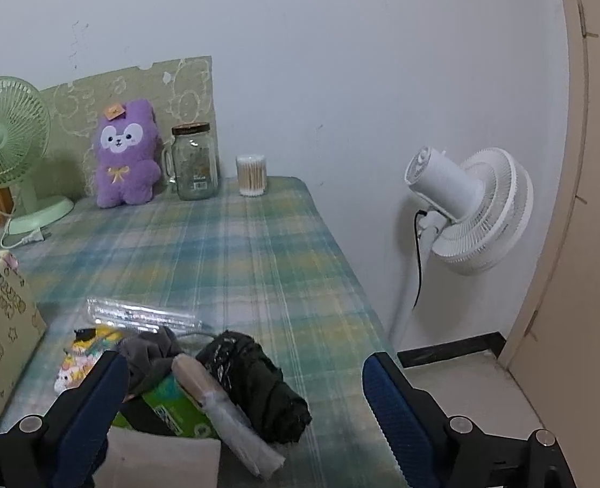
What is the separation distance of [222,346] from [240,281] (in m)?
0.149

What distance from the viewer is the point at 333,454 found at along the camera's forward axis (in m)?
0.181

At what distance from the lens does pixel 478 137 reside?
773 millimetres

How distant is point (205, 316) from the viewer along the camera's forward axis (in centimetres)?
30.3

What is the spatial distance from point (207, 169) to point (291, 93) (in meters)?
0.250

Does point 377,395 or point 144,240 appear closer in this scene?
point 377,395

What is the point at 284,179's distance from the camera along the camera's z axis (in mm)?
711

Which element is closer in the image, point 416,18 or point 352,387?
point 352,387

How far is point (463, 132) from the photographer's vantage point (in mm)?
761

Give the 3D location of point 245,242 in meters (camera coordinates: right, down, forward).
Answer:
(-0.074, -0.003, 0.443)

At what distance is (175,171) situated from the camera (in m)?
0.576

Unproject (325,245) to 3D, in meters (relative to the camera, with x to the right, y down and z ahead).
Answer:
(0.034, 0.002, 0.436)

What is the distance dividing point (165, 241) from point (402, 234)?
622 millimetres

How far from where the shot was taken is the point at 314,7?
0.579m

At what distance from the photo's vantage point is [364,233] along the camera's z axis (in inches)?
32.89

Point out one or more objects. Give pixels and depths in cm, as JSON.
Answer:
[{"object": "plaid table", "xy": [248, 272], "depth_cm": 37.4}, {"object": "green packet", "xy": [176, 408], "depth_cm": 17.5}, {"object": "pale wrapped roll", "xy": [226, 412], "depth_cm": 16.9}, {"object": "dark crumpled garment", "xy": [258, 380], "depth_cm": 18.2}]

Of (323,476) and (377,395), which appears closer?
(377,395)

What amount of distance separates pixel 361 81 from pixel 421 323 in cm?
77.4
